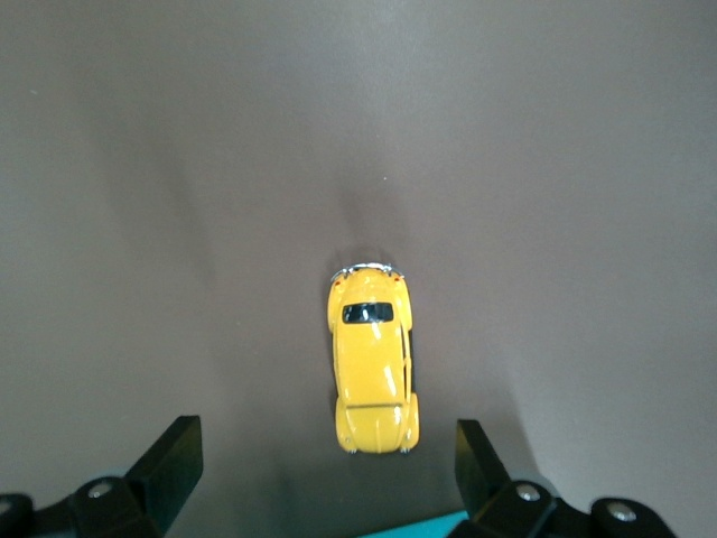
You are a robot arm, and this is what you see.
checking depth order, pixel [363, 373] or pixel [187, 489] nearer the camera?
Pixel [187, 489]

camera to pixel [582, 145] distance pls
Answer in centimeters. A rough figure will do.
24 cm

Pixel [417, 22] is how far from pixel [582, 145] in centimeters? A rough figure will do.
11 cm

